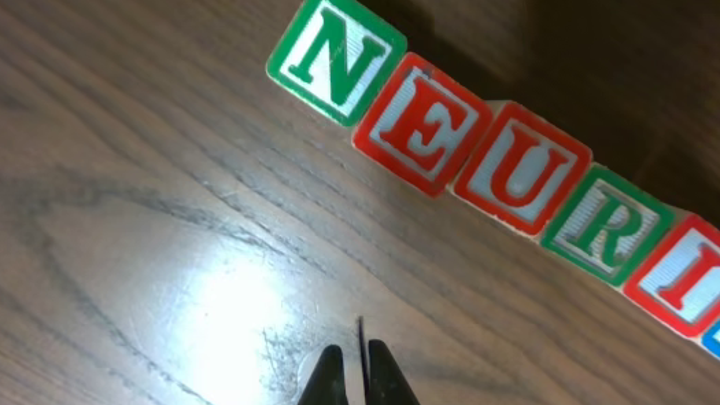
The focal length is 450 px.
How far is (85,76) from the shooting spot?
15.0 cm

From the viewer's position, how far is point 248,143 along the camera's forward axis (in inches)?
6.12

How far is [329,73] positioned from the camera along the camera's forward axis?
0.400ft

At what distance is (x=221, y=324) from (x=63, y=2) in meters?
0.125

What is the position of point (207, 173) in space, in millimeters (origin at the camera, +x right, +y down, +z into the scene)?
(-54, -10, 158)

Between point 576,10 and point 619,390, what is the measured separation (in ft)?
0.471

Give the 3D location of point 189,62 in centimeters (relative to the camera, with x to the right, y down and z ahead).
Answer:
(-5.8, -4.7, 15.0)

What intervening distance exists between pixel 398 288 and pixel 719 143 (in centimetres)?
12.1

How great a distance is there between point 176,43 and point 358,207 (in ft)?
0.273

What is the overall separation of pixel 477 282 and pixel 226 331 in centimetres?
9.8

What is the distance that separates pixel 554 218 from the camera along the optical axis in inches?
5.13

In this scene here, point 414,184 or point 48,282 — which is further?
point 48,282

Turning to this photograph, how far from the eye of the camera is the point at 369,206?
6.33 inches

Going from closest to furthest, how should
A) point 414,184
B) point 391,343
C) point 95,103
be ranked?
point 414,184
point 95,103
point 391,343

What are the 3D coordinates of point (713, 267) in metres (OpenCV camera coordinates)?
(0.104, 0.019, 0.133)

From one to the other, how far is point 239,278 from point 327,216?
0.135 feet

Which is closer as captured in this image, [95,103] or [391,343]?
[95,103]

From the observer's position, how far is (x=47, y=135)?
0.154 meters

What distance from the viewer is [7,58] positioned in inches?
5.84

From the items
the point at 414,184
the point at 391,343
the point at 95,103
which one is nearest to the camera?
the point at 414,184

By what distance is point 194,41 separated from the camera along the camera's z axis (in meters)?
0.148

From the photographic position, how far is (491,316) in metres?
0.170

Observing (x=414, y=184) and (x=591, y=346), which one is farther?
(x=591, y=346)
